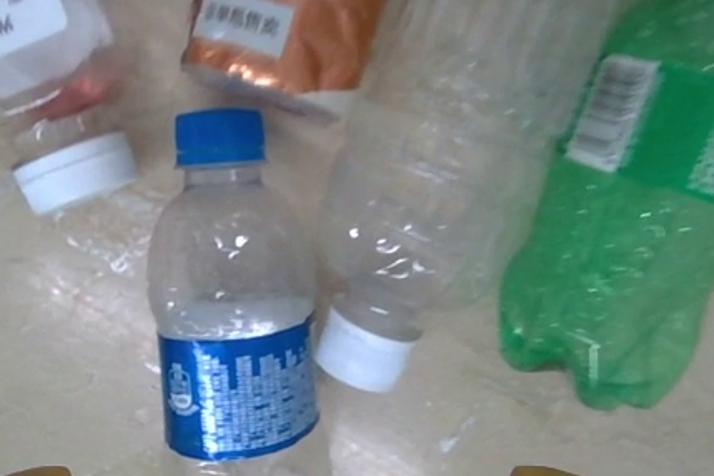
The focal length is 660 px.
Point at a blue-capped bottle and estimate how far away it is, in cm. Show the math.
Location: (232, 265)
Opposite edges: (160, 343), (310, 331)
Apparent span = √((310 - 160)² + (343 - 331)²) = 150 px
Actual span ≈ 5.0 cm
Distance from the camera = focal length × actual span / apparent span = 660 × 5.0 / 150 = 22.0 cm
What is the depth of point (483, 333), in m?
0.254
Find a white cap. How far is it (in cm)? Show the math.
Location: (87, 170)
Opposite edges: (24, 192), (132, 154)
Apparent span = √((132 - 24)² + (192 - 154)²) = 114 px
Actual span ≈ 3.8 cm
Distance from the camera = focal length × actual span / apparent span = 660 × 3.8 / 114 = 22.0 cm
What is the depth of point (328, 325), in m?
0.219
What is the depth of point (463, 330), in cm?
25.3
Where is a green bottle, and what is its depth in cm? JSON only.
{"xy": [673, 153], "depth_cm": 17.4}
